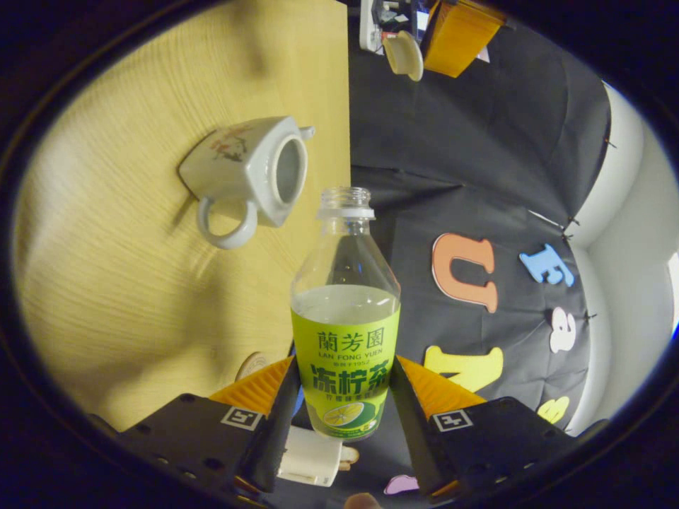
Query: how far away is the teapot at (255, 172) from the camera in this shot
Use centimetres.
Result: About 10.2 centimetres from the camera.
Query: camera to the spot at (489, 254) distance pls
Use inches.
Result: Somewhere near 30.7 inches.
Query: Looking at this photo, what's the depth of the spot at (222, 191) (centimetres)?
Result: About 11.4 centimetres.
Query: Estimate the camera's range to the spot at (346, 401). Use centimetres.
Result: 10.1 centimetres.
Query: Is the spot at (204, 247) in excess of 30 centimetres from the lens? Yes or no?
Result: No.
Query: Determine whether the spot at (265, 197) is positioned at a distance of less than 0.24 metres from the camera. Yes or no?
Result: Yes.
